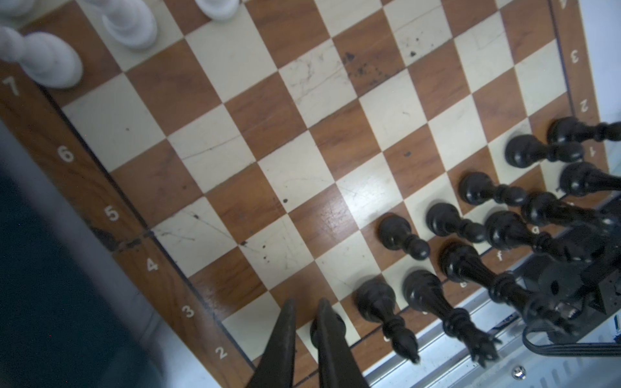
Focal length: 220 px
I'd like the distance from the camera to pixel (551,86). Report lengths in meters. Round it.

0.11 m or so.

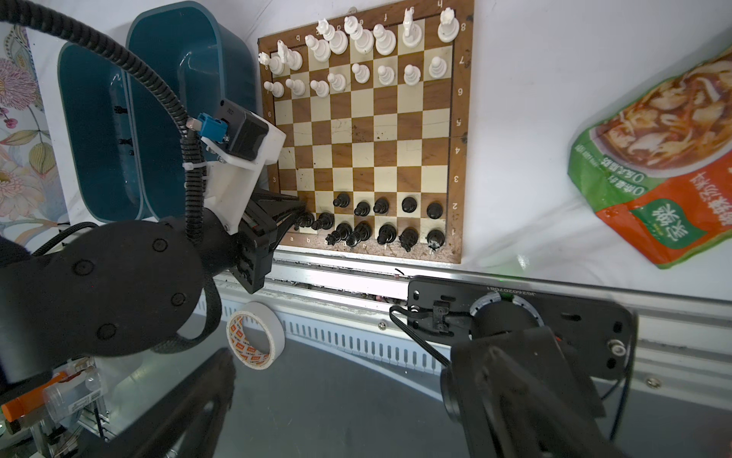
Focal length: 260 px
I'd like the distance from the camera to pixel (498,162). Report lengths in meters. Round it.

0.25 m or so.

